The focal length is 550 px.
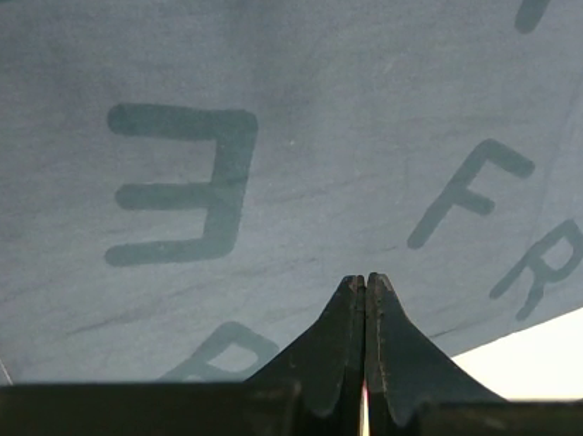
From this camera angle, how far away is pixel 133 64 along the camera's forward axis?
0.489 feet

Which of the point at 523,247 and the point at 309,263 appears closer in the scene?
the point at 309,263

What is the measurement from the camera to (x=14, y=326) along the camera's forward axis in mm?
187

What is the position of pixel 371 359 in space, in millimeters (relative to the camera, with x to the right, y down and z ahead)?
(13, 23, 90)

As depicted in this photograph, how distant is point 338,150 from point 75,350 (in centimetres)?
11.5

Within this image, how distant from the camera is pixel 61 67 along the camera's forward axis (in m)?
0.144

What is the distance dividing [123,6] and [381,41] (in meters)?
0.074

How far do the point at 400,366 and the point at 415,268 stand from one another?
0.527 feet

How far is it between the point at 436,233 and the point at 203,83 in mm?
122

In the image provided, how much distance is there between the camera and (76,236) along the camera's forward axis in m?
0.174

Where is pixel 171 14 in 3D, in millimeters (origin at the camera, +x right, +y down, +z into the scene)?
(-30, -52, 144)

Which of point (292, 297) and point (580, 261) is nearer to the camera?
point (292, 297)

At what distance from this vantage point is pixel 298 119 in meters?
0.175

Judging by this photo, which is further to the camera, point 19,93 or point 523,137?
point 523,137

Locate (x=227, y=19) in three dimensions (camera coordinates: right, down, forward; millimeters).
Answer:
(-17, -53, 149)

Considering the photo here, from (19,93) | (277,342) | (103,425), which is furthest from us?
(277,342)

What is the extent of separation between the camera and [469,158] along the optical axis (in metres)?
0.211

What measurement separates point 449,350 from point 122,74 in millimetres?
219

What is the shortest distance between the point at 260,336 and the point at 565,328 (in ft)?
0.691

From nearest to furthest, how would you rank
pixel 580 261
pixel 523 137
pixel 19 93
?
pixel 19 93 → pixel 523 137 → pixel 580 261

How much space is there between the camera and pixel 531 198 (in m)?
0.238

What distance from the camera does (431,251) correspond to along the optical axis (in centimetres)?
23.8

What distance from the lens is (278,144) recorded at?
17.8 cm
